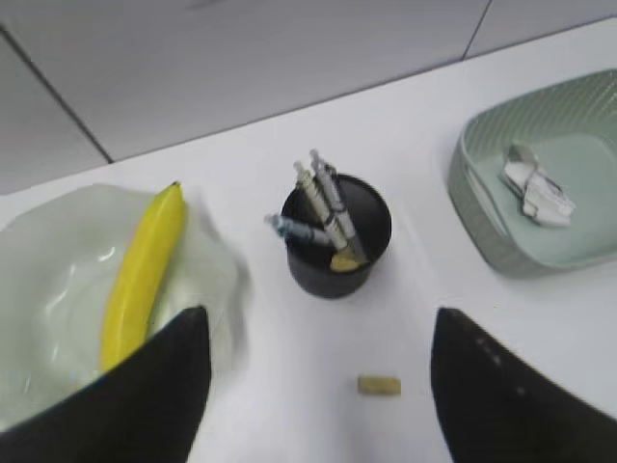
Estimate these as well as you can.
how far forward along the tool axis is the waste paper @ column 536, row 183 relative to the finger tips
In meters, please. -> 0.325 m
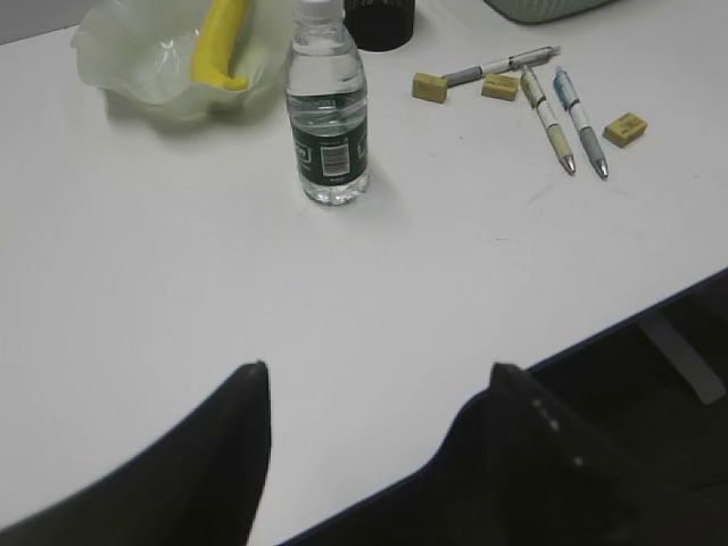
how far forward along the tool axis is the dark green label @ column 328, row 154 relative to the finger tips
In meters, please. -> 0.308 m
